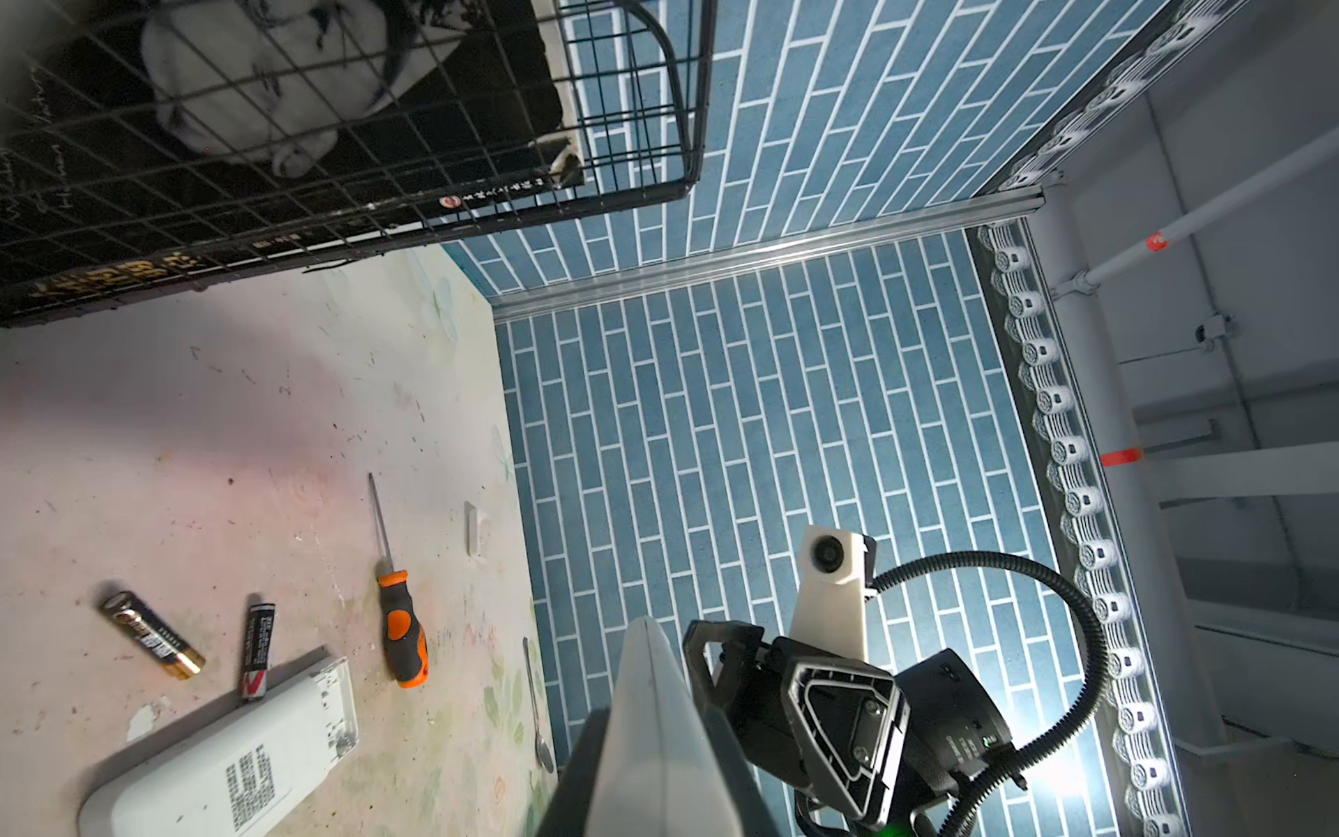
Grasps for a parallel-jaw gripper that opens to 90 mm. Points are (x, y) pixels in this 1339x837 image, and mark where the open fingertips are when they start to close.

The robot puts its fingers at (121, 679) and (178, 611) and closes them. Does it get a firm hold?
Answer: Yes

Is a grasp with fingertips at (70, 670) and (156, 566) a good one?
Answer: Yes

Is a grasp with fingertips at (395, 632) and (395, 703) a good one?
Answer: No

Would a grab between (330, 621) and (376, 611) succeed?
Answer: No

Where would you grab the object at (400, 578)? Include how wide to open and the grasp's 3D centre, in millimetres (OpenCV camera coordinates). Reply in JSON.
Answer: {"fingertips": [[381, 568], [399, 699]], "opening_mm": 90, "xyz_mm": [-193, 121, 348]}

